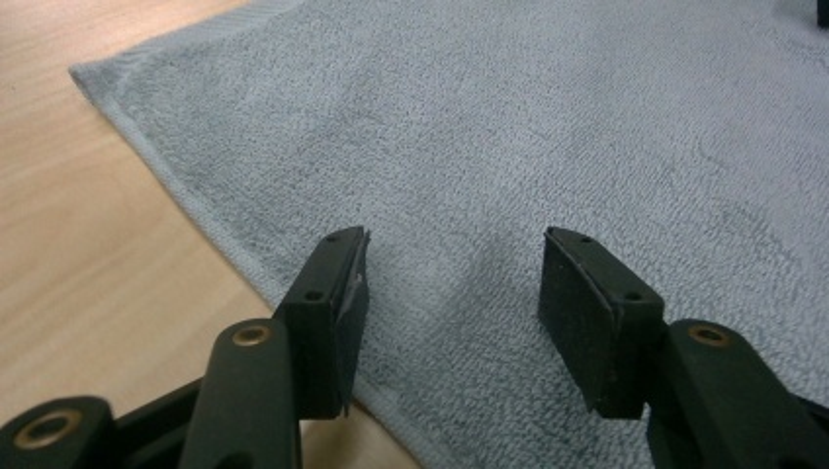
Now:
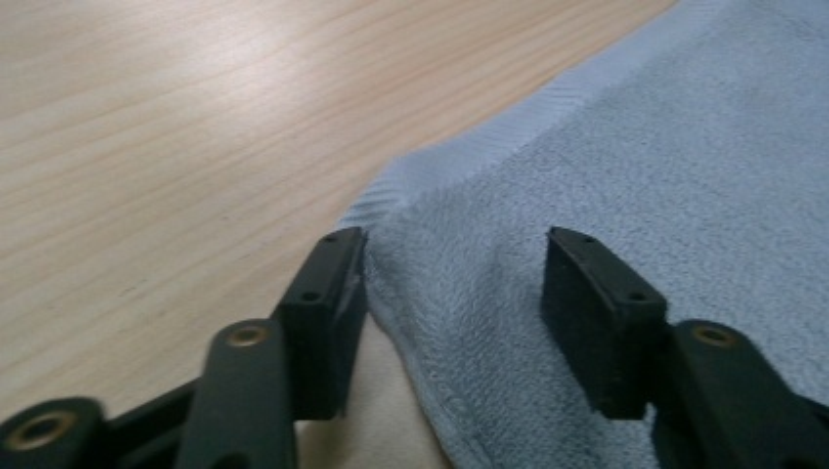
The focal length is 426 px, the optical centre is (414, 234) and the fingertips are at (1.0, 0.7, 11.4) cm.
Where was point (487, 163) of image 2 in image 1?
[252, 25]
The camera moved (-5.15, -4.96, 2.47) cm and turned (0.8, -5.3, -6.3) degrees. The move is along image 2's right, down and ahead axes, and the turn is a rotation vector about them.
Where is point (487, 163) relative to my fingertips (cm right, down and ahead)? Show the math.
Same point in image 1: (252, 25)
Lens distortion: small
Without the rotation = (252, 25) rotated by (-0.8, 5.3, 6.3) degrees = (319, 24)
Parallax in x = 319 - 487 = -168 px
Pixels from centre = 319 - 414 = -95 px
Depth = (focal length * move right - pixels from centre * move ahead) / parallax = (426 * (-5.15) - (-95) * 2.47) / (-168) = (-2193.9 - (-234.65)) / (-168) = -1959.25 / (-168) = 11.7 cm
Right of the camera = (x - centre x) * depth / focal length = (487 - 414) * 11.7 / 426 = 2.0 cm
Down from the camera = (y - centre y) * depth / focal length = (163 - 234) * 11.7 / 426 = -1.9 cm
Offset = (right, down, depth) - fingertips = (2.0, -1.9, 11.7) - (1.0, 0.7, 11.4) = (1.0, -2.6, 0.3) cm
Between the fingers? no
